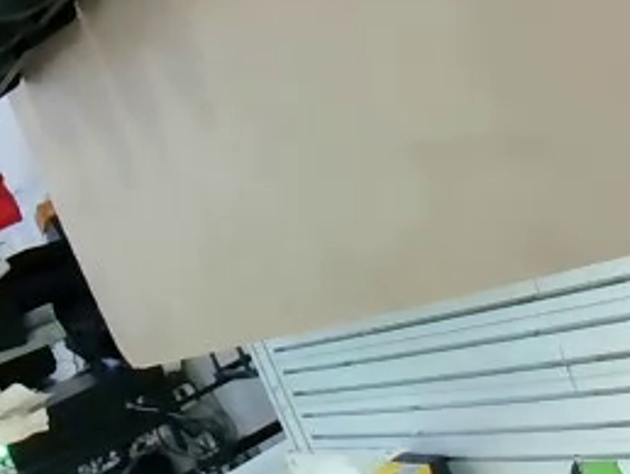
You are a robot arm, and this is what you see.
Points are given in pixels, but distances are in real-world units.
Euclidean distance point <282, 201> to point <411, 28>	0.22m.
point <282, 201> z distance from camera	0.70m.
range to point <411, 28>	0.52m.
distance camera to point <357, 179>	0.62m.
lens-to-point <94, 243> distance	1.05m.
